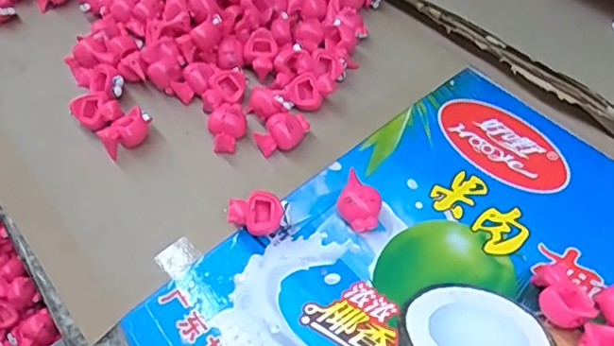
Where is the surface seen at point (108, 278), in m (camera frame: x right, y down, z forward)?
(-0.118, 0.063, 0.331)

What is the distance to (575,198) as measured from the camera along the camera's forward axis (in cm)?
33.9

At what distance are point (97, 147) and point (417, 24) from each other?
263 millimetres

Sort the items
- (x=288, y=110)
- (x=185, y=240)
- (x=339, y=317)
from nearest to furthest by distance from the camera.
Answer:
1. (x=339, y=317)
2. (x=185, y=240)
3. (x=288, y=110)

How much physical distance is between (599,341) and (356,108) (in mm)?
209

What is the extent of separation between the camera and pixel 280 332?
0.983 feet

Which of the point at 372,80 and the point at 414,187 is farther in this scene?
the point at 372,80

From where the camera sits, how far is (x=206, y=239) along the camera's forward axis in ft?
1.108

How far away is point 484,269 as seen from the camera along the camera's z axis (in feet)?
1.036

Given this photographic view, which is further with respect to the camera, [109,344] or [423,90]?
[423,90]

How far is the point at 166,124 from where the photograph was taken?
0.398 m

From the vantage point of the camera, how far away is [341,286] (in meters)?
0.314

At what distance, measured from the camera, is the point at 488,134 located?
375mm

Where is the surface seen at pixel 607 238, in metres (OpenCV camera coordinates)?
(0.173, 0.038, 0.319)

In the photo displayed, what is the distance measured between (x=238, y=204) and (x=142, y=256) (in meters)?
0.067

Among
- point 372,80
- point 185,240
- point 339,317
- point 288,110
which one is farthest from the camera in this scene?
point 372,80

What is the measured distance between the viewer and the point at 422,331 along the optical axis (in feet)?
0.970

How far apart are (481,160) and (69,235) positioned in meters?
0.269

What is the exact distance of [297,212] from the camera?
342mm

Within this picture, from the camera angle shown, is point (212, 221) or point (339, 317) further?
point (212, 221)

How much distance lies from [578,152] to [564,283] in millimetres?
109

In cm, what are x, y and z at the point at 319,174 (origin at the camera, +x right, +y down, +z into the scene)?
(0.8, 0.1, 36.3)

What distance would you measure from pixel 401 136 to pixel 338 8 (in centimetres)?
12.9
